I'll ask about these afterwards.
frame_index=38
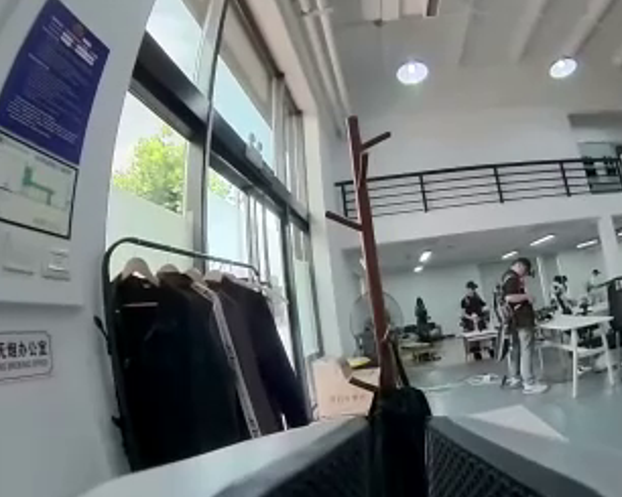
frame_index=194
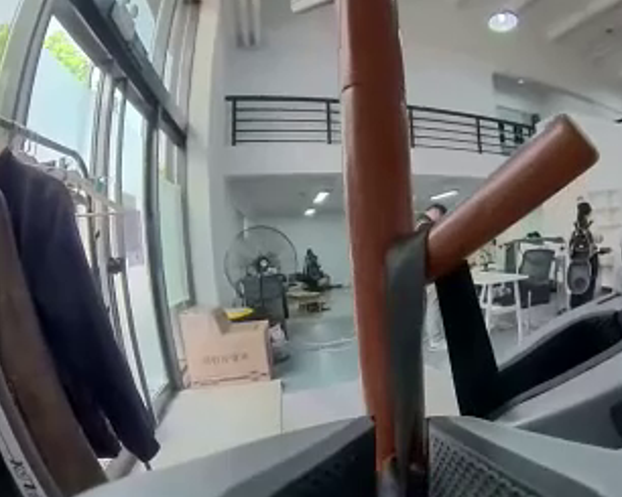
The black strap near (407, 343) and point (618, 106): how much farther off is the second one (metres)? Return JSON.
{"value_m": 4.61}
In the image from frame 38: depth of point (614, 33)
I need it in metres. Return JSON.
{"value_m": 3.29}
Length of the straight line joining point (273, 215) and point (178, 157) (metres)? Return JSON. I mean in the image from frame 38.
{"value_m": 1.63}
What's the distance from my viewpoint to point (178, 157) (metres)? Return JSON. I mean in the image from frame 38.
{"value_m": 1.96}
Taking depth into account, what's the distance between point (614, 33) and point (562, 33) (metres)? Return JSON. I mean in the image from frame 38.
{"value_m": 1.12}
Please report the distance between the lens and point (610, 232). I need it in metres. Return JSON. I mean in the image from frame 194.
{"value_m": 3.42}
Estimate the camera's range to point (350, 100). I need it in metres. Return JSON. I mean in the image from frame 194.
{"value_m": 0.13}
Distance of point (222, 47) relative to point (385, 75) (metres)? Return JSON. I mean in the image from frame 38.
{"value_m": 3.90}
